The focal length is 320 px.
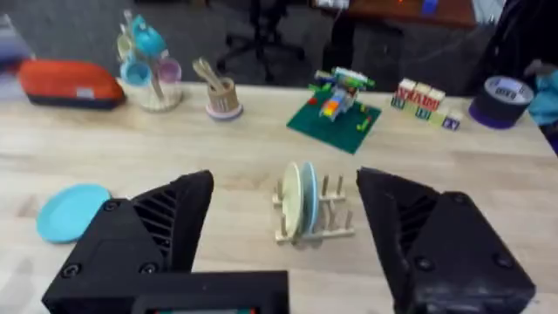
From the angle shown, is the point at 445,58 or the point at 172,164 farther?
the point at 445,58

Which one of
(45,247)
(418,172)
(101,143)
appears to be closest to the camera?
(45,247)

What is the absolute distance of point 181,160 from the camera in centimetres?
62.8

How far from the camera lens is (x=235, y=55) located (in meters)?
2.38

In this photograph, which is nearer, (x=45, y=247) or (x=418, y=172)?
(x=45, y=247)

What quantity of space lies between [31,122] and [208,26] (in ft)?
7.90

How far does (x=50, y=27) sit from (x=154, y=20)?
96.5cm

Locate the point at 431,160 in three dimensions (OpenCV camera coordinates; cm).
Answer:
(29.1, 1.6, 62.6)

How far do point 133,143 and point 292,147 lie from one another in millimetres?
327

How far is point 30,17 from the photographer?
10.170 ft

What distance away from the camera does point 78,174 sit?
60.2 cm

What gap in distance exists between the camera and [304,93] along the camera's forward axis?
0.77 meters

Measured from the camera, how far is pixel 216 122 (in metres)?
0.70

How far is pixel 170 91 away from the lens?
0.76m

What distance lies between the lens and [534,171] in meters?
0.61

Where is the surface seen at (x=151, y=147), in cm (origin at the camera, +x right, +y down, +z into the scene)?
(-26.8, -1.0, 65.0)

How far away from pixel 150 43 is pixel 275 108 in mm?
288

